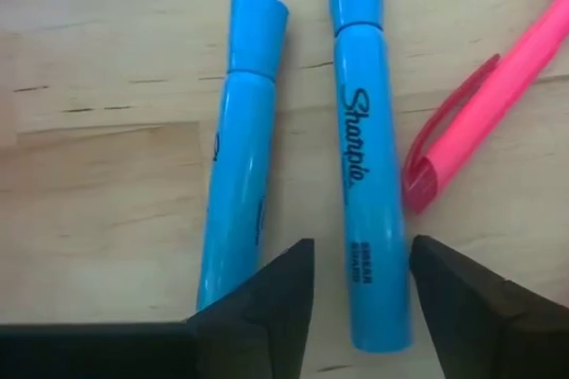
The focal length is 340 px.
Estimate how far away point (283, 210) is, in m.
0.113
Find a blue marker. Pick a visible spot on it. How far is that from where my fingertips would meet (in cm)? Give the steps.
Where the fingertips would meet: at (369, 251), depth ≈ 10.9 cm
Blue marker: at (377, 268), depth ≈ 9.4 cm
Forward = object depth − fingertip depth = 9.4 − 10.9 = -1.5 cm
Right of the fingertips ≈ 0.1 cm
Down from the fingertips ≈ 0.2 cm
Distance = √(forward² + right² + down²) = √((-1.5)² + 0.1² + 0.2²) = 1.5 cm
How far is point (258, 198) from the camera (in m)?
0.100
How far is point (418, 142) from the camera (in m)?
0.107
